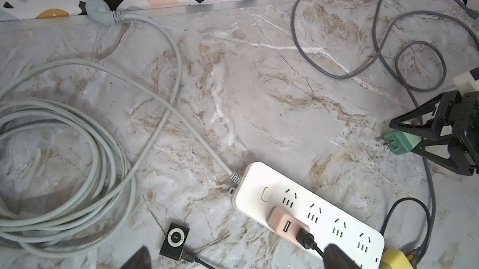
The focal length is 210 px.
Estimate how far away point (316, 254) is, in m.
0.30
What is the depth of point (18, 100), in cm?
28.9
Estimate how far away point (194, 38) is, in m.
0.38
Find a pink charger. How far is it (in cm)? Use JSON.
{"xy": [288, 226], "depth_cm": 24.7}
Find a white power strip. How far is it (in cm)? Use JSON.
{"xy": [343, 222], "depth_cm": 30.6}
